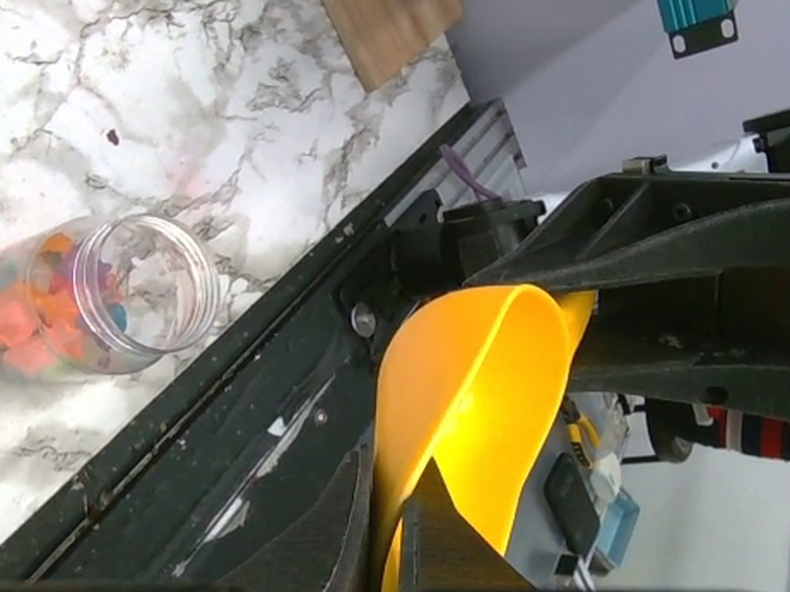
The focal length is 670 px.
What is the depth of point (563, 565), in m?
0.888
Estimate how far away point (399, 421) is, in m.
0.134
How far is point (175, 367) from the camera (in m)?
0.436
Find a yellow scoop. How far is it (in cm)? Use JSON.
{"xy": [474, 368], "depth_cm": 13.9}
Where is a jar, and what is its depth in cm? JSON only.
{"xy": [98, 295], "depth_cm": 26.9}
